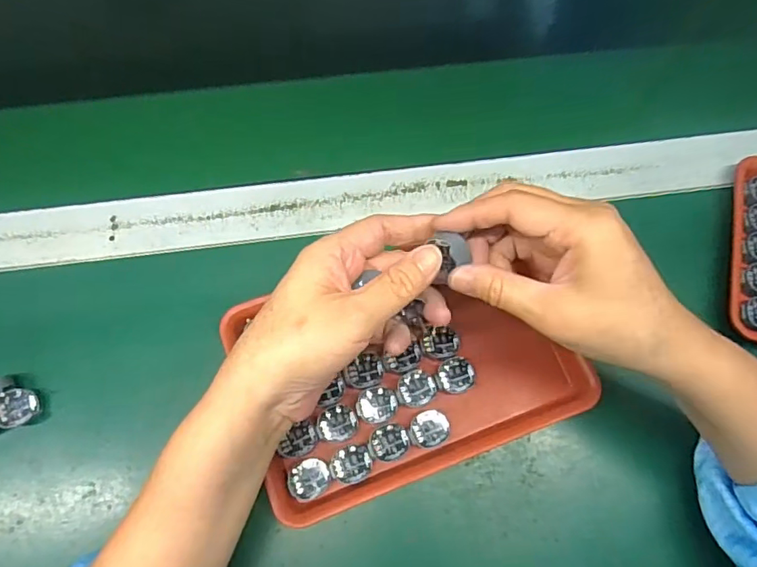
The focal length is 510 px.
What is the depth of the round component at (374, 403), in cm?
36.2
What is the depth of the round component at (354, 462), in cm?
35.0
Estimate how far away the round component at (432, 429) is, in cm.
35.9
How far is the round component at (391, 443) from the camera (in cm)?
35.4
